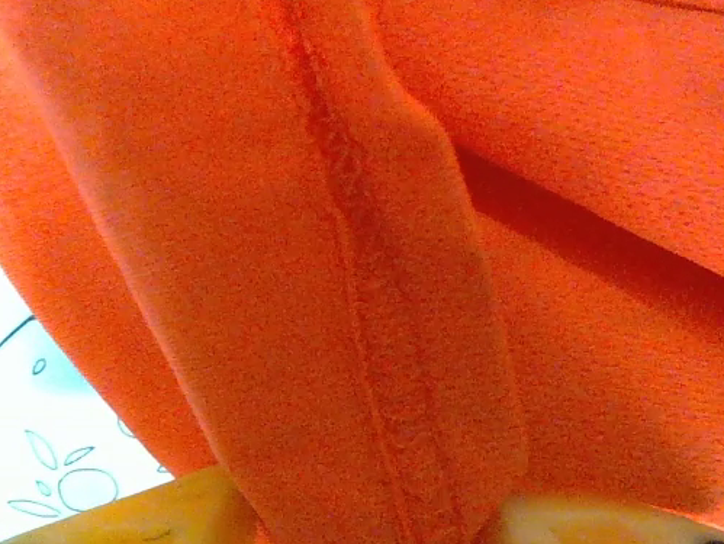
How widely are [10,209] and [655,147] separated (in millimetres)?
99

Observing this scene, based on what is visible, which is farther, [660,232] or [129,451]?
[129,451]

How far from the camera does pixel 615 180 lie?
0.08m

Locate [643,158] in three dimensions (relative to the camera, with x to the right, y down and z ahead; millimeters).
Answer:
(38, -15, 78)

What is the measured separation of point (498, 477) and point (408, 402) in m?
0.02

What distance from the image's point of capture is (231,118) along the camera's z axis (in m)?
0.07

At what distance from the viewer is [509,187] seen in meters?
0.08

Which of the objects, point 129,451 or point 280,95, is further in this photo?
point 129,451

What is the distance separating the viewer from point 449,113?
0.08 meters

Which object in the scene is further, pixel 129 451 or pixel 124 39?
pixel 129 451

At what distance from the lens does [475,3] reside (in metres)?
0.08

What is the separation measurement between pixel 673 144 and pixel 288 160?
5.2 cm

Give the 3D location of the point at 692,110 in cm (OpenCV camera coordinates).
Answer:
(4.5, -2.2, 7.8)

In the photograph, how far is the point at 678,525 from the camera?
0.07 meters

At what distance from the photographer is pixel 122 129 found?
0.245 feet

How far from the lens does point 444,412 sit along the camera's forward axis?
0.252 feet

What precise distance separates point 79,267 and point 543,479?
0.261 feet

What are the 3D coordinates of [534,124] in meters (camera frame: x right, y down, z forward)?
(0.024, -0.020, 0.078)

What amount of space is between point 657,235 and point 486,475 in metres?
0.04

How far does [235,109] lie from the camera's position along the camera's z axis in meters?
0.07
